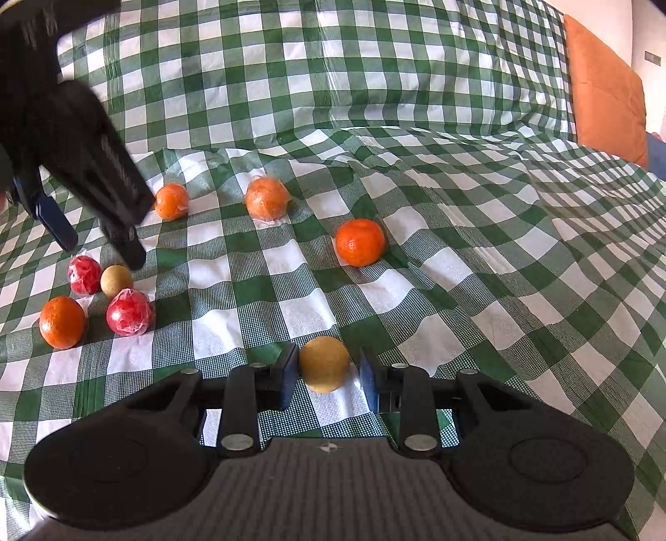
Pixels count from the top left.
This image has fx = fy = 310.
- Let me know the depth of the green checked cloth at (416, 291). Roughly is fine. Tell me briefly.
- 18 centimetres.
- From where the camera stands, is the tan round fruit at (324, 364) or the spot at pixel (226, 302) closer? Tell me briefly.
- The tan round fruit at (324, 364), I think.
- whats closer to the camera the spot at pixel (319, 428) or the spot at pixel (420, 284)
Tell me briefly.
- Going with the spot at pixel (319, 428).
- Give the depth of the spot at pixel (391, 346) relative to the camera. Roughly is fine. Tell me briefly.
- It's roughly 16 centimetres from the lens.
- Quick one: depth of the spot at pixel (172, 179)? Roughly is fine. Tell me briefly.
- Estimated at 31 centimetres.
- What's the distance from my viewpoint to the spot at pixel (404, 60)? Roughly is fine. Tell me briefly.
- It's 40 centimetres away.
